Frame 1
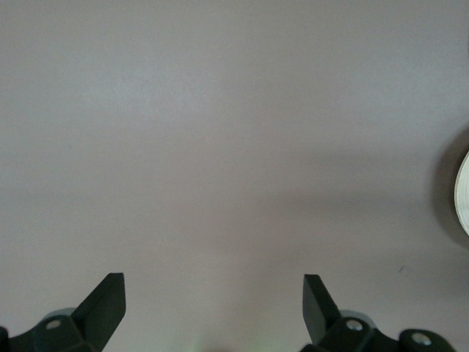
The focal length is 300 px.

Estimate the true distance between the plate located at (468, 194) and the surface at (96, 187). roughly 75.0 cm
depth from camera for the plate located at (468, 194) Around 58.3 cm.
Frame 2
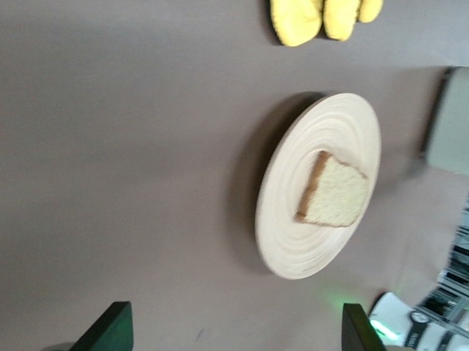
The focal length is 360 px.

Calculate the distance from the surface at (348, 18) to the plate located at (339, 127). I'd say 15.5 cm.
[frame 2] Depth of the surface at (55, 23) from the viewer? The surface at (55, 23) sits about 28.7 cm away.
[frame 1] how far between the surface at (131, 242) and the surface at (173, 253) Around 9.6 cm, point to point.
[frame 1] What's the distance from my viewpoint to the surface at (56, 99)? Maybe 61.2 cm.
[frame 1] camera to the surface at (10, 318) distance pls 71.2 cm from the camera.
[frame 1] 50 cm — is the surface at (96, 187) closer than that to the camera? No
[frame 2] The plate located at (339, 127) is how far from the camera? Estimated at 55.0 cm.
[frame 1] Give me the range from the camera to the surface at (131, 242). 66.3 cm or so.
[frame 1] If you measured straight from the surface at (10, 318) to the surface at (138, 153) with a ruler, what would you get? roughly 51.9 cm
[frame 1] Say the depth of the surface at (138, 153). I'd estimate 62.5 cm.
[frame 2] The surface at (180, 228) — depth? The depth is 43.0 cm.
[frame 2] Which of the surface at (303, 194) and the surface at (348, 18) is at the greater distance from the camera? The surface at (303, 194) lies farther out.
